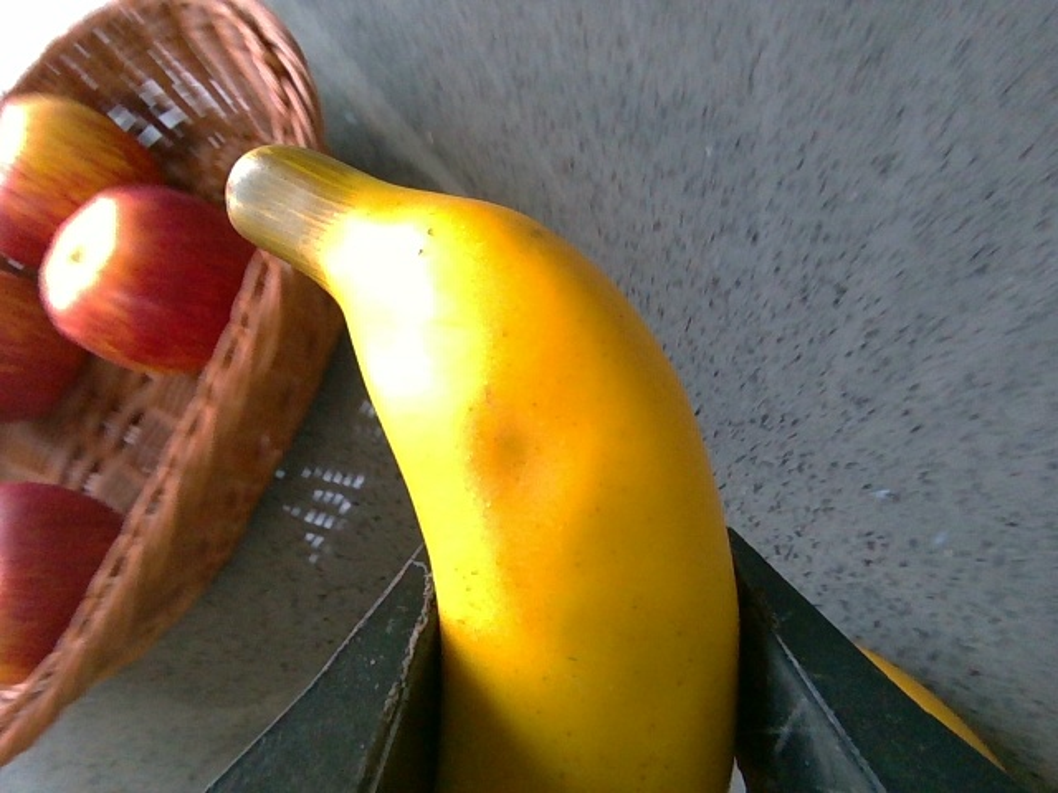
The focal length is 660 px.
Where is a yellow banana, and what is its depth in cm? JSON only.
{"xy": [531, 400], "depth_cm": 7.1}
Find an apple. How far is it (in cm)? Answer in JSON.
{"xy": [144, 265], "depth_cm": 22.7}
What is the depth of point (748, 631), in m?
0.082
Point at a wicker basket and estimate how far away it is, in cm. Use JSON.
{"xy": [207, 78], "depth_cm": 28.6}
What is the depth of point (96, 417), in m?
0.309
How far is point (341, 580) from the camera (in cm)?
25.9
